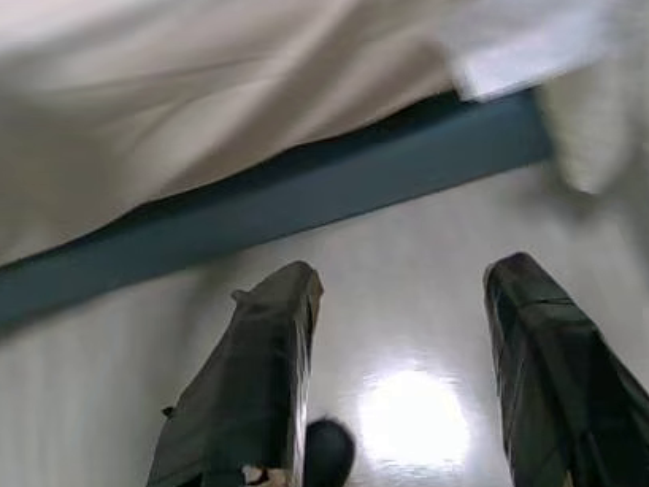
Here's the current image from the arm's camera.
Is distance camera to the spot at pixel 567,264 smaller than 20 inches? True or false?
false
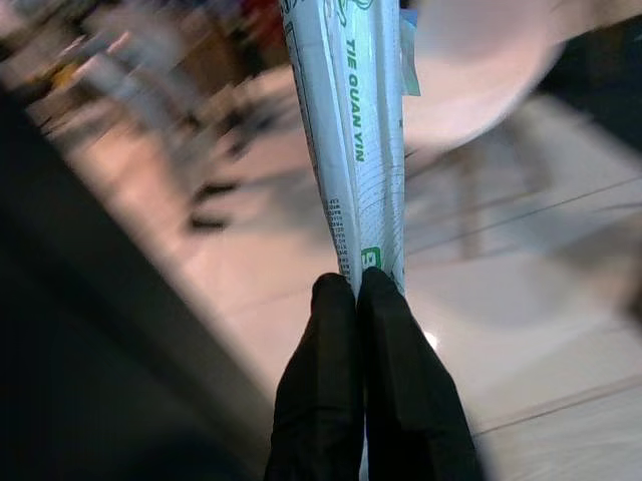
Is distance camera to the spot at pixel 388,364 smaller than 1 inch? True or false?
false
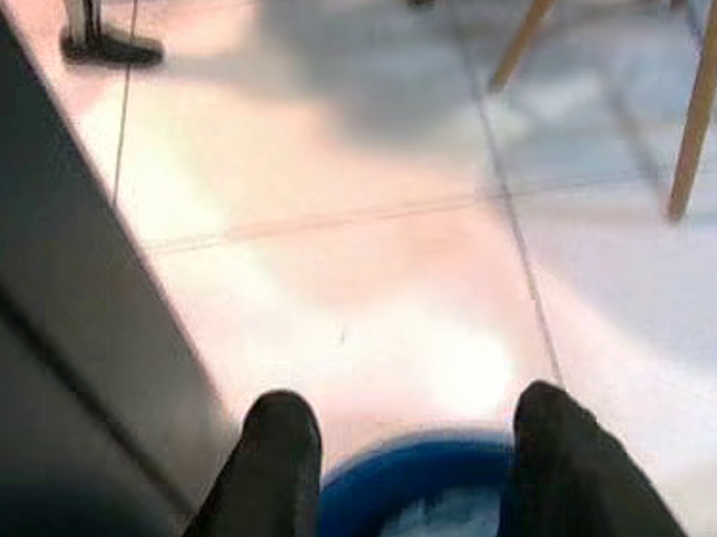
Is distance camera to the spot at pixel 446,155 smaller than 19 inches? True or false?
false
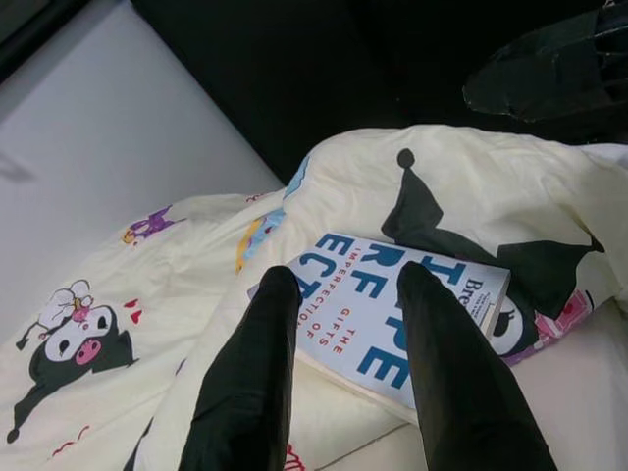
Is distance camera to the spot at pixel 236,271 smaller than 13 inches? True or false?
false
